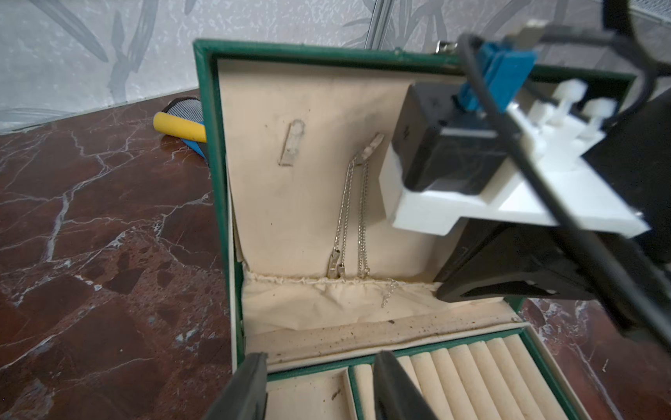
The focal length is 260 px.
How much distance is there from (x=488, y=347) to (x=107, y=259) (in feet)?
1.11

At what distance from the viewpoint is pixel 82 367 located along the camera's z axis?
0.18 m

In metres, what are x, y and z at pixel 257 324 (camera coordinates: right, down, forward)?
(-0.054, 0.074, 0.176)

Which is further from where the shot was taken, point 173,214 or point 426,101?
point 173,214

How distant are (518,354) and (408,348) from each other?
85mm

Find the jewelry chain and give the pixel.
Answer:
(350, 210)

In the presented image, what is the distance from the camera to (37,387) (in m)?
0.17

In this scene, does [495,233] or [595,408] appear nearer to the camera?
[495,233]

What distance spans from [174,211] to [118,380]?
0.507ft

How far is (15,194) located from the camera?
9.89 inches

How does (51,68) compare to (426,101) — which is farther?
(51,68)

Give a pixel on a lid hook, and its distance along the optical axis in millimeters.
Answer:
[373,143], 136 millimeters

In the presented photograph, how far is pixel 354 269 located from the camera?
183mm

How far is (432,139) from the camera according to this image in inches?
3.28

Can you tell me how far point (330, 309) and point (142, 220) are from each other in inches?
8.79

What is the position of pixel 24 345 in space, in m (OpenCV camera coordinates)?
(-0.237, 0.096, 0.182)

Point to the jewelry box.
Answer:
(212, 186)

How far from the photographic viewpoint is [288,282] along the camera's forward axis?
17.0 cm

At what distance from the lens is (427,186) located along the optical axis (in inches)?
3.64

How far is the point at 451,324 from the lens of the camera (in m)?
0.21

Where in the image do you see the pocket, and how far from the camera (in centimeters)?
[310,300], 17.8 centimeters
